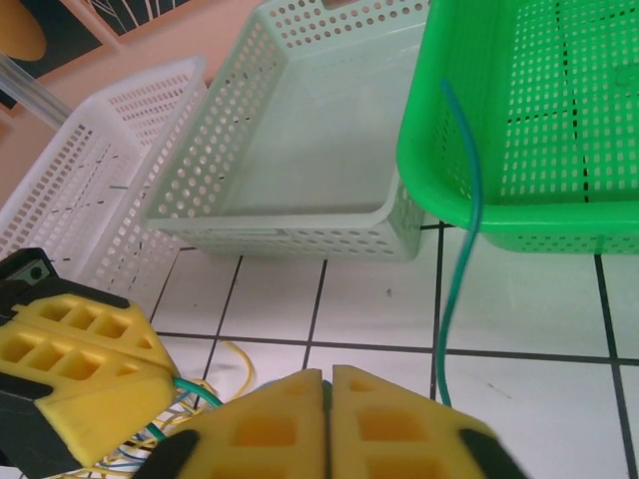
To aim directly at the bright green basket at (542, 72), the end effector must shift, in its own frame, up.
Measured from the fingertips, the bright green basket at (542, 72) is 14 inches away.
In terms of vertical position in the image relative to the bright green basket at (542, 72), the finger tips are further down.
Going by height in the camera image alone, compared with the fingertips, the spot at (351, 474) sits lower.
